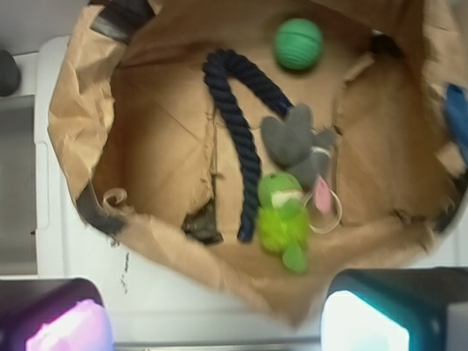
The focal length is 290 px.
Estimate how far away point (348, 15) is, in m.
0.21
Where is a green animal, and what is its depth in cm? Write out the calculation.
Location: (281, 216)
Endpoints: (283, 172), (283, 263)
Size in pixels = 263 - 172 = 91 px
True size ~ 6.6 cm
Distance = focal length * true size / size in pixels = 290 * 6.6 / 91 = 21.0 cm
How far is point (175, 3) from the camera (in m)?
0.20
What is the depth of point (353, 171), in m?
0.24
